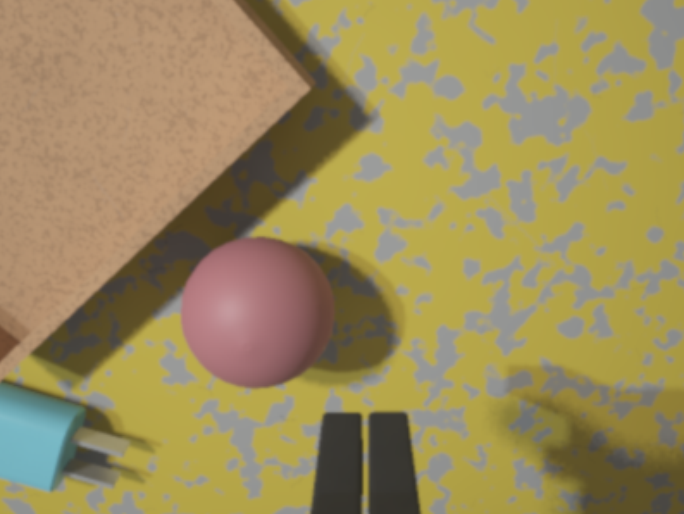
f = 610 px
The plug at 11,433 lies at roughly 0.181 m from the camera.
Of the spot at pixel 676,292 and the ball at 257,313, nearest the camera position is the ball at 257,313.
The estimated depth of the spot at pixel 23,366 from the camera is 0.192 m.
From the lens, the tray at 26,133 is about 0.166 m away.
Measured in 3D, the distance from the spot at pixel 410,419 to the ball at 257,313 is 0.079 m.
